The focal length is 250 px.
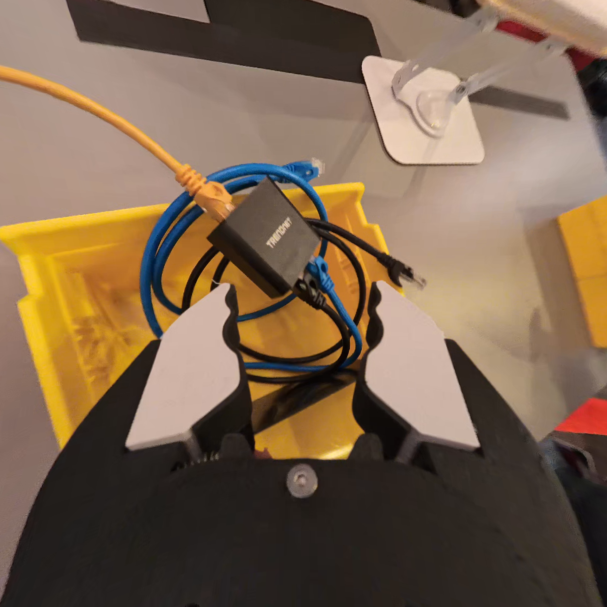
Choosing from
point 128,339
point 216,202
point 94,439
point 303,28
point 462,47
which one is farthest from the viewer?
point 462,47

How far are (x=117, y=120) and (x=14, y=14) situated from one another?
253 mm

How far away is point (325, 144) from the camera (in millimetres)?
323

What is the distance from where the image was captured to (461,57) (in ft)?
1.558

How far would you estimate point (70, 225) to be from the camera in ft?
0.413

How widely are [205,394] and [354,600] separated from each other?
0.051 m

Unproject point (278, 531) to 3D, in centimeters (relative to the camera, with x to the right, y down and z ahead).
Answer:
(-0.4, 3.8, 4.3)

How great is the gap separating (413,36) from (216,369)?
624 millimetres

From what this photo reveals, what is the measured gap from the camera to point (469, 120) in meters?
0.447

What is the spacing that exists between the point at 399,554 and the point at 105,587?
1.75 inches

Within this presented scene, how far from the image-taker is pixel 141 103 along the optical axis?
0.808ft

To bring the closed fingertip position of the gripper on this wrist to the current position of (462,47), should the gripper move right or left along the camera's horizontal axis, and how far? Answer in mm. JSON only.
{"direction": "right", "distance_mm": 299}

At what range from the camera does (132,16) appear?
25.6cm

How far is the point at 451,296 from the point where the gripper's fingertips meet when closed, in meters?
0.307

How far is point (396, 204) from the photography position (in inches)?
13.90

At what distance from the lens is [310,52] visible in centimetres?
33.8

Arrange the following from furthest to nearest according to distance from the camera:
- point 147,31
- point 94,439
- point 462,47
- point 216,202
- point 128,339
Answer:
point 462,47, point 147,31, point 128,339, point 216,202, point 94,439

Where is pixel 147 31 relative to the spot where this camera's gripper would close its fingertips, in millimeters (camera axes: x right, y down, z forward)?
(-159, -267, 117)

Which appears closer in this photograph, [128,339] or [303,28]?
[128,339]

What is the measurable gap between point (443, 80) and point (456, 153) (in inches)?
5.30

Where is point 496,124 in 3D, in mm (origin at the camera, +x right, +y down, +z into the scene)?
(368, -341, 485)

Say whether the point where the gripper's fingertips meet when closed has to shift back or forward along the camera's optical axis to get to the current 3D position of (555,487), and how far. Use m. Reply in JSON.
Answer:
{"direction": "back", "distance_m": 0.092}

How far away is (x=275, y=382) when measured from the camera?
0.231m

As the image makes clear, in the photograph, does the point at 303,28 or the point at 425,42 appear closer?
the point at 303,28

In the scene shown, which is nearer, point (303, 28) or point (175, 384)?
point (175, 384)

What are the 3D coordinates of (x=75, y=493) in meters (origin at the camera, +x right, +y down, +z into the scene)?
(-0.045, 0.038, 0.051)

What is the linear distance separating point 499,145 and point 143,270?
0.632m
